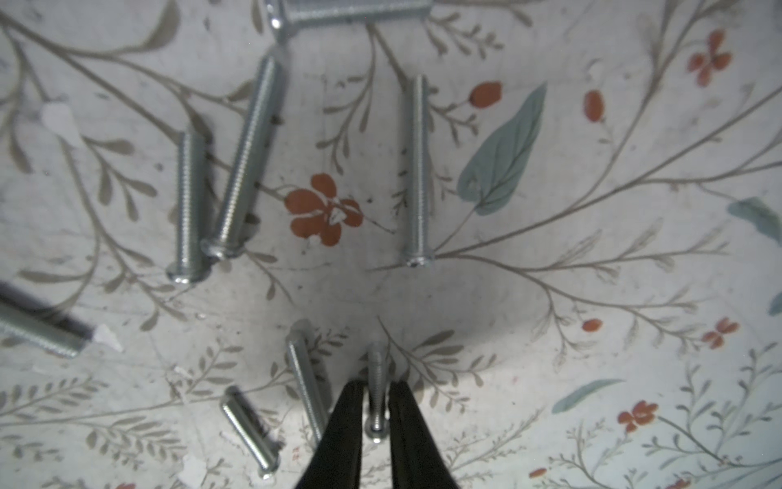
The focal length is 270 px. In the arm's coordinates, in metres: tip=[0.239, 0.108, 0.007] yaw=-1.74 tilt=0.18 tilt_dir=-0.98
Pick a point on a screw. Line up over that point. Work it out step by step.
Screw: at (221, 247)
Going straight down, the gripper lands at: (380, 395)
Error right in the image ≈ -0.042 m
Error up in the image ≈ 0.055 m
Image right, in the arm's axes = (cos(yaw), sin(yaw)) = (cos(-1.74), sin(-1.74)) = (-0.168, -0.986)
Image up, in the arm's axes = (-sin(yaw), cos(yaw)) = (0.986, -0.168)
Move = error right · image right + error up · image up = -0.042 · (-0.168, -0.986) + 0.055 · (0.986, -0.168) = (0.061, 0.032) m
New position = tip + move = (0.239, 0.108) + (0.061, 0.032) = (0.300, 0.140) m
Length of the move = √(0.061² + 0.032²) = 0.069 m
Already lined up (within 0.02 m)? 0.069 ≥ 0.02, so no
